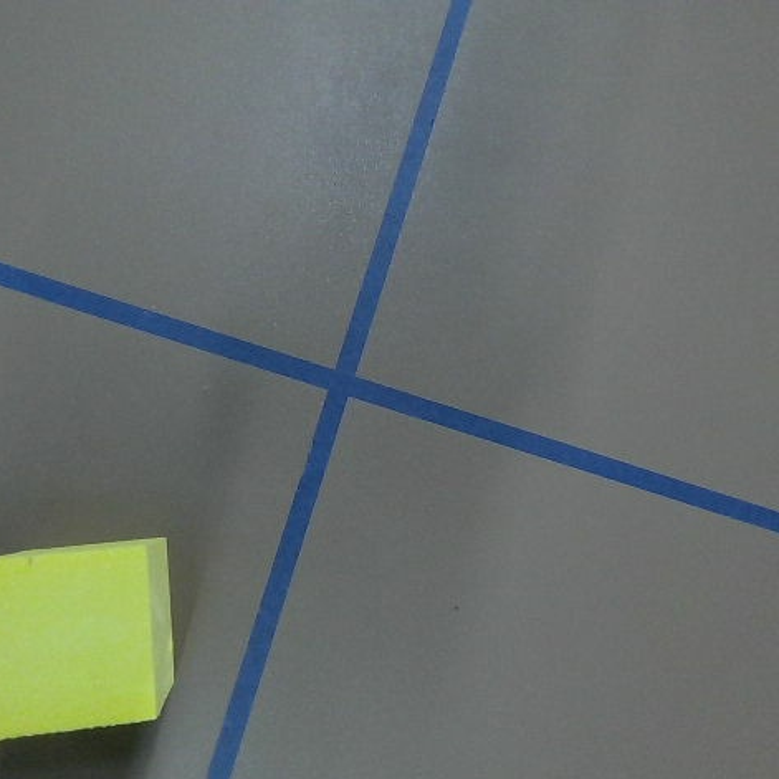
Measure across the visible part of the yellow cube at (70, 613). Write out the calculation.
Physical size ≈ 6.4 cm
Endpoints: (64, 548), (82, 730)
Size in pixels = √((82 - 64)² + (730 - 548)²) = 183 px
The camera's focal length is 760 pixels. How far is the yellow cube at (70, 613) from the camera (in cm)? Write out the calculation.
Distance = focal length · physical size / size in pixels = 760 · 6.4 / 183 = 26.6 cm
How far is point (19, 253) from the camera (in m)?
0.34
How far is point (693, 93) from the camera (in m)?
0.40
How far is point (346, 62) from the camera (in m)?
0.38
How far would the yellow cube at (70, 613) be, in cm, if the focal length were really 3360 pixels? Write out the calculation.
Distance = focal length · physical size / size in pixels = 3360 · 6.4 / 183 = 117.5 cm
